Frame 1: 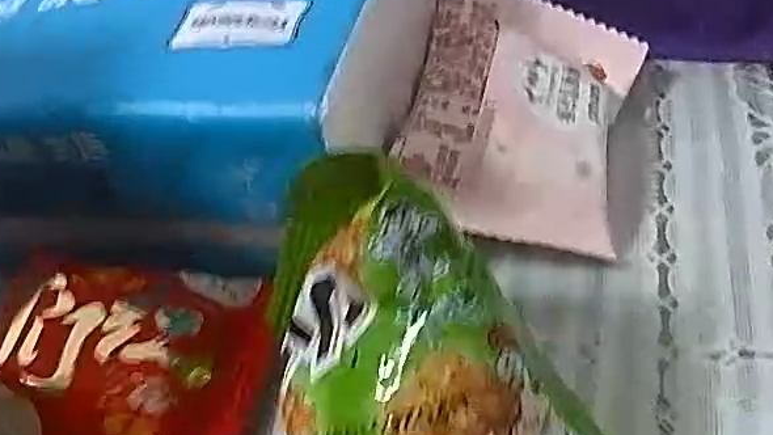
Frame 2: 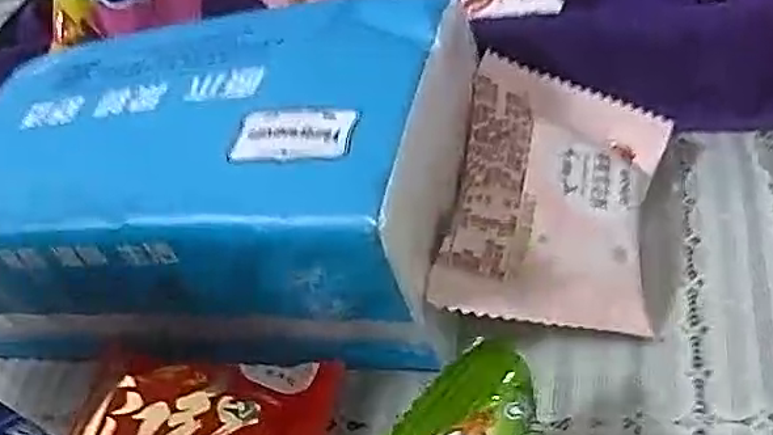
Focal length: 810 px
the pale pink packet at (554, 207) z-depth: 0.18 m
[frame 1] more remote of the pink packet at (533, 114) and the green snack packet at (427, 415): The pink packet
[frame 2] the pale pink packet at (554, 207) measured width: 0.04 m
